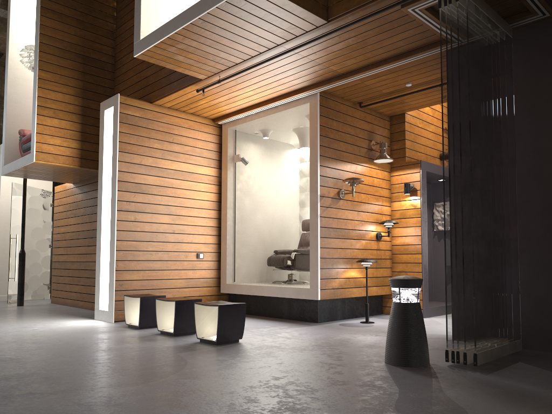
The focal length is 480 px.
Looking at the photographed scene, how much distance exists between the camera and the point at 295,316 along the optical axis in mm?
6593

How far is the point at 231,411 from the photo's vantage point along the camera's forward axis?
8.42 feet

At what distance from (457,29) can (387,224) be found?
343 centimetres

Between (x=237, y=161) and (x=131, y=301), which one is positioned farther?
(x=237, y=161)

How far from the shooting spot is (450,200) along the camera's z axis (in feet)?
12.5

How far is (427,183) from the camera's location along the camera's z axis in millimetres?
8200

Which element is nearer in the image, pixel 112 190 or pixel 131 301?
pixel 131 301

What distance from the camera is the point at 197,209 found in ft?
24.0

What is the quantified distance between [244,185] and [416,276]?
3.02 metres

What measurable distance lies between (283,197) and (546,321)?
4883 mm

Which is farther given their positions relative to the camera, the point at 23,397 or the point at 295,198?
the point at 295,198

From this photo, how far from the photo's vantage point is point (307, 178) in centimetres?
857

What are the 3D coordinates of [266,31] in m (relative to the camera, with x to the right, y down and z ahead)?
(-0.10, -1.96, 4.69)

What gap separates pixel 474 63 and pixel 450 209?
118 centimetres

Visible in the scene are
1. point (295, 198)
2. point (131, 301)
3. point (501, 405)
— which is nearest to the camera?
point (501, 405)

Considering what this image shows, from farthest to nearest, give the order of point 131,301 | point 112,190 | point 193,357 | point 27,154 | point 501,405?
point 27,154 > point 112,190 > point 131,301 > point 193,357 > point 501,405

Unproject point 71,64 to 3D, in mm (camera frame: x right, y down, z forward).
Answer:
(-3100, -2523, 7235)

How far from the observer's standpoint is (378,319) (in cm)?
668

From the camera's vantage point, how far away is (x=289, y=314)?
263 inches

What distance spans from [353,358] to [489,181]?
1.85 metres

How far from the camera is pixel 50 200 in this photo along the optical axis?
405 inches

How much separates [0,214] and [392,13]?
8.69 metres

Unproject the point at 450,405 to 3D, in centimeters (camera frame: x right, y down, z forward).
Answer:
(98, 98, 268)
